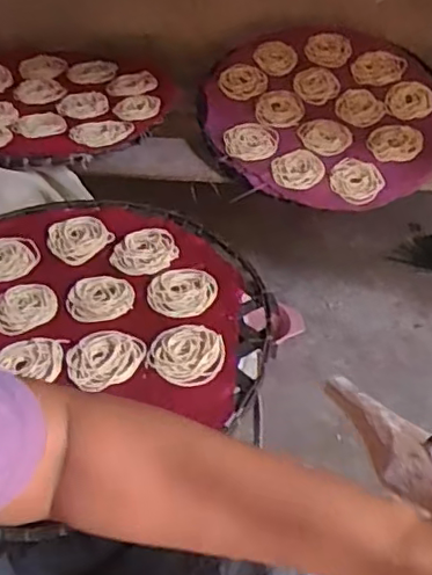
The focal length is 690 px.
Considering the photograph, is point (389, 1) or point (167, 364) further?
point (389, 1)

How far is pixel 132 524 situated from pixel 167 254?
37.4cm

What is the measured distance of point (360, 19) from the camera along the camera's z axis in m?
1.192

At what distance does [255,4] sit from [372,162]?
46.7 cm

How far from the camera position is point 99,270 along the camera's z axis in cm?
73.5

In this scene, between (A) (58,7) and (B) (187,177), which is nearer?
(B) (187,177)

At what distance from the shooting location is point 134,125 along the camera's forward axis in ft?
2.915

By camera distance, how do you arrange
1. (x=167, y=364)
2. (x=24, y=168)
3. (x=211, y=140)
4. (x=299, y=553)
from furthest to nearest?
(x=211, y=140)
(x=24, y=168)
(x=167, y=364)
(x=299, y=553)

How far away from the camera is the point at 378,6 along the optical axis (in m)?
1.173

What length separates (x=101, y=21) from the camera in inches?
54.93

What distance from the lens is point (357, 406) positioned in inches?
22.48

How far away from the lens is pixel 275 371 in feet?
3.593

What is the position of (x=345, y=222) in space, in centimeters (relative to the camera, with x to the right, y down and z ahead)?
(25.2, -12.7, 132.6)

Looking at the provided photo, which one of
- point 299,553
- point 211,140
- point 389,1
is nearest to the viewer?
point 299,553

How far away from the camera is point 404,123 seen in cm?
95.0

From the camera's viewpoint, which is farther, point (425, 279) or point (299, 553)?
point (425, 279)

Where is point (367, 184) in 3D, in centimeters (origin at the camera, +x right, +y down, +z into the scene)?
(19.7, -13.3, 88.4)

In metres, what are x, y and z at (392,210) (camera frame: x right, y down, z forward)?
(0.351, -0.154, 1.358)

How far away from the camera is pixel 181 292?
695 mm

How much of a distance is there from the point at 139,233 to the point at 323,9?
2.197ft

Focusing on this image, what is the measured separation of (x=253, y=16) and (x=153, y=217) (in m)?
0.622

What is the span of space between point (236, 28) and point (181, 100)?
1.193 feet

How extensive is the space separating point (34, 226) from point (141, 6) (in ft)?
2.358
